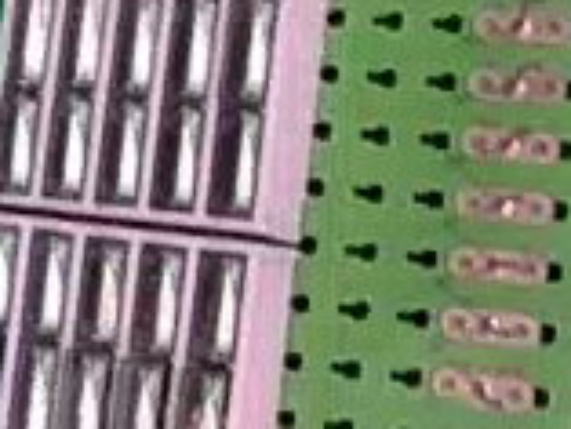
Distance of the spot at (x=478, y=216) from the lens (inches)? No need to be exact. Digits only.

26

Distance of the spot at (x=550, y=285) from the lens (inches)? No need to be exact. Digits only.

25

Distance of the spot at (x=521, y=56) from the lens (inches)? No need to be exact. Digits only.

26

Distance of the spot at (x=96, y=398) from the lens (inches)? No need to be exact. Digits only.

21

